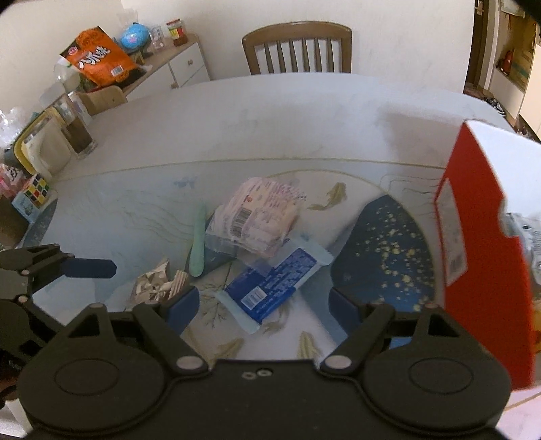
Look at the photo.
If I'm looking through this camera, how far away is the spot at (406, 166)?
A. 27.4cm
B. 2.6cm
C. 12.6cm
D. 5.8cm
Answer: A.
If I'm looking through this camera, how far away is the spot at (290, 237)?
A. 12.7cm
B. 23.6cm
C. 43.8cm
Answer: B.
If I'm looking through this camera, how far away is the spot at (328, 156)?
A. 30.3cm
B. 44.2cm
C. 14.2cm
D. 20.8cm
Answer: A.
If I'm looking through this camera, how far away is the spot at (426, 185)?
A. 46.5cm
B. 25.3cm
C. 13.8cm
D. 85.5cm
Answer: B.
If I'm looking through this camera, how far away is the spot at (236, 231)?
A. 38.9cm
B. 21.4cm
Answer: B.
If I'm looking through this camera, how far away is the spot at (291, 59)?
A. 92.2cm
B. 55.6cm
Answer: A.
